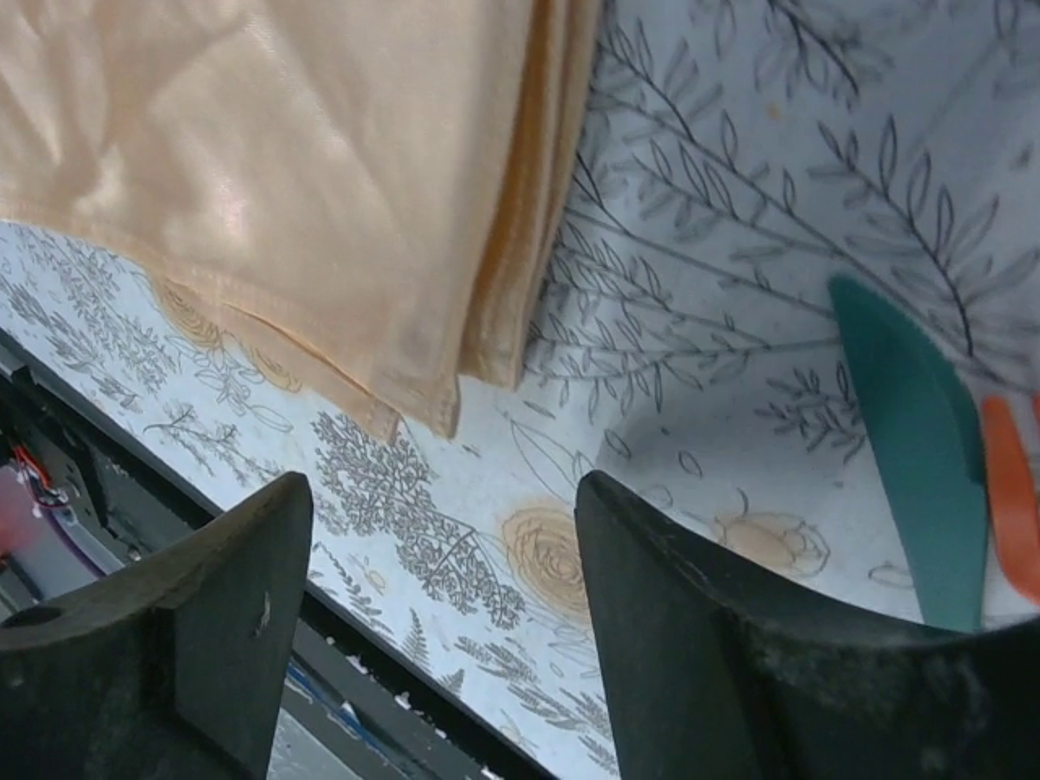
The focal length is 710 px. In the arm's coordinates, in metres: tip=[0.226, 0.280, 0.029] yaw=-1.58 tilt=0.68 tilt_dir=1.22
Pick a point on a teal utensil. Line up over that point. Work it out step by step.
Teal utensil: pixel (920, 418)
Going straight down, the gripper lands at: (508, 423)
Offset right in the image ≈ 0.074 m
Offset up in the image ≈ 0.038 m
Image right, in the arm's axes = (cos(yaw), sin(yaw)) = (cos(-1.58), sin(-1.58)) = (-0.009, -1.000)
Image up, in the arm's axes = (-sin(yaw), cos(yaw)) = (1.000, -0.009)
Move = offset right × image right + offset up × image up = 0.074 × (-0.009, -1.000) + 0.038 × (1.000, -0.009) = (0.037, -0.074) m
Goal = tip + move = (0.226, 0.280) + (0.037, -0.074) = (0.263, 0.206) m
Distance to move = √(0.037² + (-0.074)²) = 0.083 m
Already lined up (within 0.02 m)? 0.083 ≥ 0.02, so no
